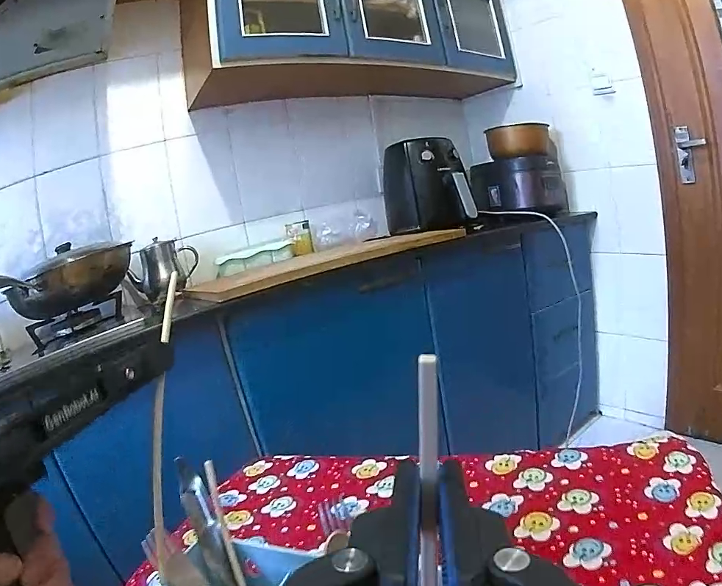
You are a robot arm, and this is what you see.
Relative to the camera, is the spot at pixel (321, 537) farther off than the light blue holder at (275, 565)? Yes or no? yes
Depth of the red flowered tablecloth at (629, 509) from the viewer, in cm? Its depth is about 31.7 centimetres.
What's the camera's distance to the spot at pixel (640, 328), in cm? Depth: 132.3 centimetres.
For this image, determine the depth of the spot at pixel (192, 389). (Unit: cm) Depth: 75.3 centimetres.
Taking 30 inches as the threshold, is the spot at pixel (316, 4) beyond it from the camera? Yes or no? yes
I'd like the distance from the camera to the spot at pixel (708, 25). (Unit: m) 0.848 metres or so.
